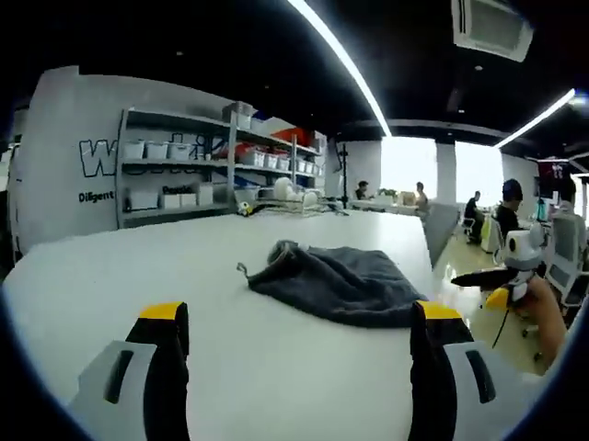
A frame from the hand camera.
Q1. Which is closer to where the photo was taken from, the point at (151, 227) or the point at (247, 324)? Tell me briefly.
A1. I'd say the point at (247, 324).

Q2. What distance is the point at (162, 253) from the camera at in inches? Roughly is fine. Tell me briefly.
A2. Depth: 19 inches.

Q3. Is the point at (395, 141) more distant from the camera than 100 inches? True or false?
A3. true

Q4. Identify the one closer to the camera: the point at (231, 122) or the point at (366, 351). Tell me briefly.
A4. Going with the point at (366, 351).

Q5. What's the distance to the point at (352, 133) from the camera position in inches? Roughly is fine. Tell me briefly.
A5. Around 235 inches.

